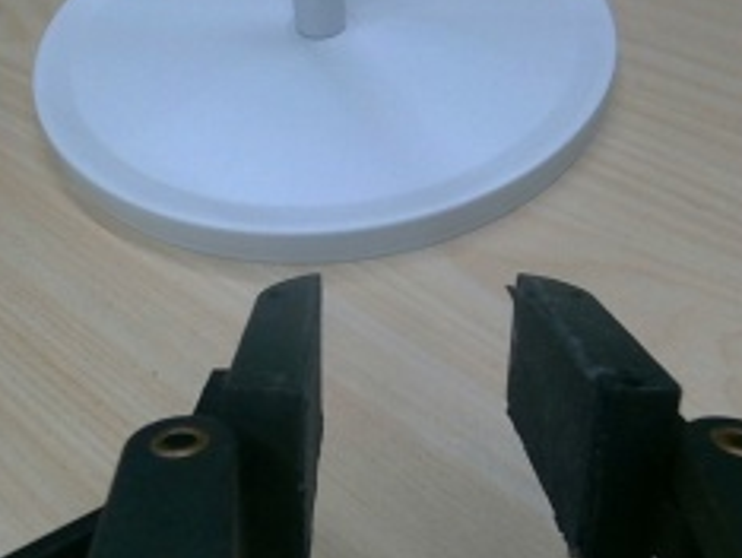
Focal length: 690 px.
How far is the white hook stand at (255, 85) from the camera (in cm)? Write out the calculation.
Physical size ≈ 19.3 cm
Opposite edges: (36, 85), (607, 85)
Apparent size = 607 − 36 = 571 px
Depth = focal length × physical size ÷ apparent size = 690 × 19.3 ÷ 571 = 23.3 cm
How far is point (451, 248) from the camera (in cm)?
19.9
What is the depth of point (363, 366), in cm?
17.8
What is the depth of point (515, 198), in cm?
20.3
